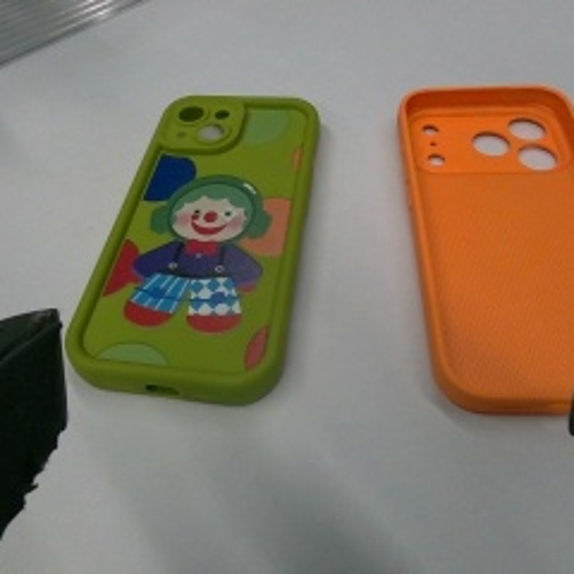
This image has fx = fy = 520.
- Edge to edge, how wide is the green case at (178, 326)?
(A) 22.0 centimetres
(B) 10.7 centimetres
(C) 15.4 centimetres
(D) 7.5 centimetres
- D
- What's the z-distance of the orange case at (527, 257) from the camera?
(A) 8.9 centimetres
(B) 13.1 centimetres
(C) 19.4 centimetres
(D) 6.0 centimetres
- C
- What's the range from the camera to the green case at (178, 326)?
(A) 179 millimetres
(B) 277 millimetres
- A
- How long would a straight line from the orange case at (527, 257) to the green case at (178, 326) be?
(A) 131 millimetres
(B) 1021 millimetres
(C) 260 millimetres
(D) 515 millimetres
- A
